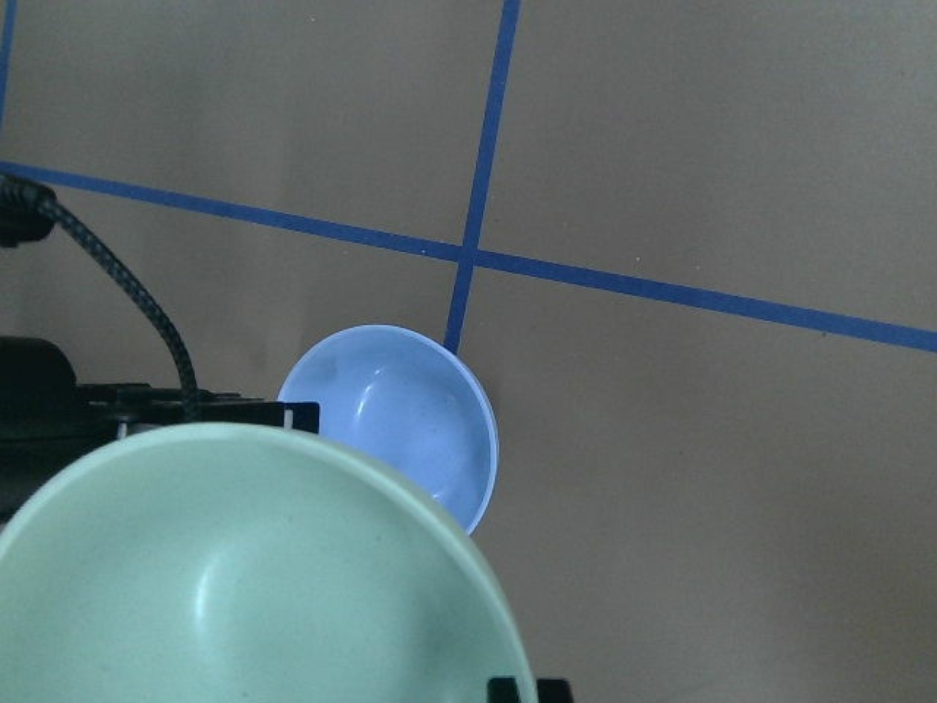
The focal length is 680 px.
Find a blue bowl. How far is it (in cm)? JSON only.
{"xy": [401, 402], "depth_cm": 41.3}
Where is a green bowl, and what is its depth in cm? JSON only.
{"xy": [207, 563], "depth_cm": 18.9}
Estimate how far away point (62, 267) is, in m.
0.506
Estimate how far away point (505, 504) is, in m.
0.406
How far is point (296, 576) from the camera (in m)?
0.191
